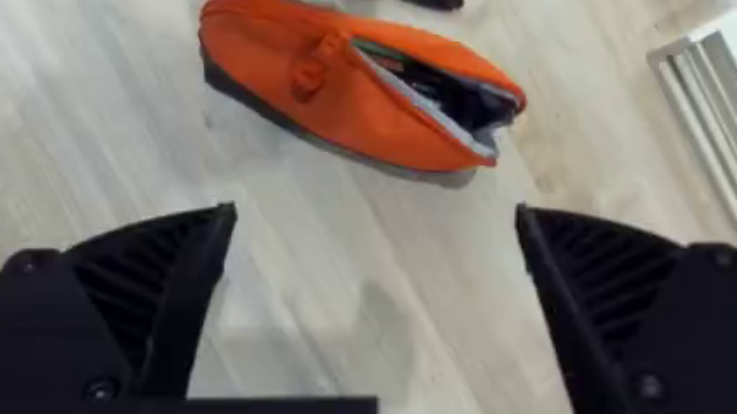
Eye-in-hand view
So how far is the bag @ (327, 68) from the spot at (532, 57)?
roughly 0.219 metres
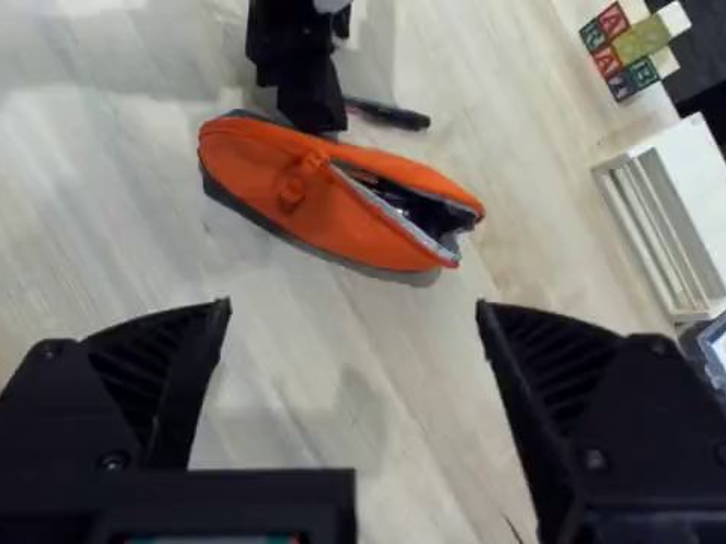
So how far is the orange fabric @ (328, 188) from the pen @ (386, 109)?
roughly 0.141 metres
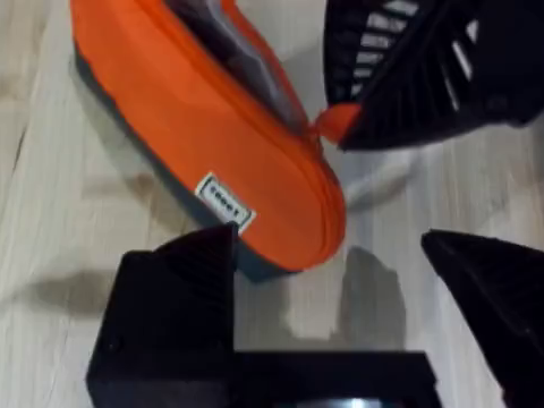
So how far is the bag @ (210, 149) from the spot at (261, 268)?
roughly 0.091 metres
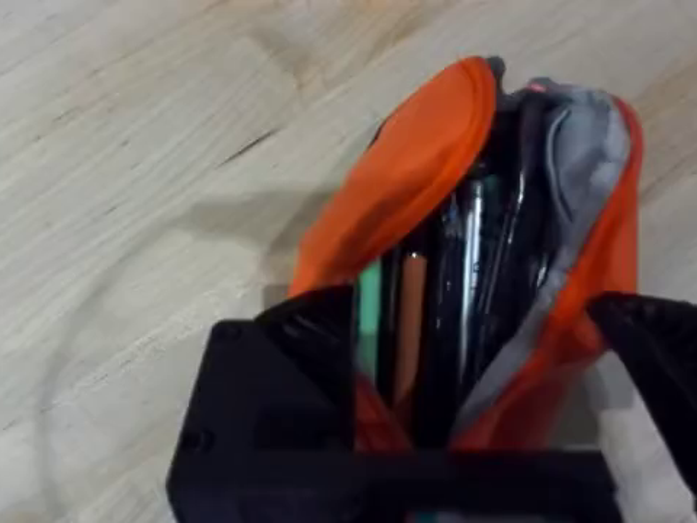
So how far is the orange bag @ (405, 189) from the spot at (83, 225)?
roughly 0.154 metres
